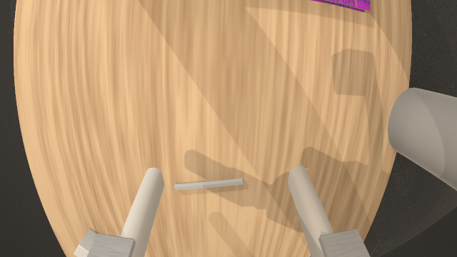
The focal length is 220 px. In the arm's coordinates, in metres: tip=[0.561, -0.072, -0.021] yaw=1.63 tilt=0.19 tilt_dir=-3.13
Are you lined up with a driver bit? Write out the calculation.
Driver bit: pixel (208, 184)
Going straight down, the gripper lands at: (225, 155)
Gap right in the picture ≈ -0.016 m
Gap up in the picture ≈ -0.025 m
Picture right, in the arm's axes = (cos(yaw), sin(yaw)) = (cos(1.63), sin(1.63)) = (-0.059, 0.998)
Picture up, in the arm's axes = (-sin(yaw), cos(yaw)) = (-0.998, -0.059)
Move = gap right × picture right + gap up × picture up = -0.016 × (-0.059, 0.998) + (-0.025) × (-0.998, -0.059) = (0.026, -0.014) m
New position = tip + move = (0.561, -0.072) + (0.026, -0.014) = (0.587, -0.086) m
Distance to move = √(0.026² + (-0.014)²) = 0.030 m
Lined up (within 0.02 m)? 0.030 ≥ 0.02, so no
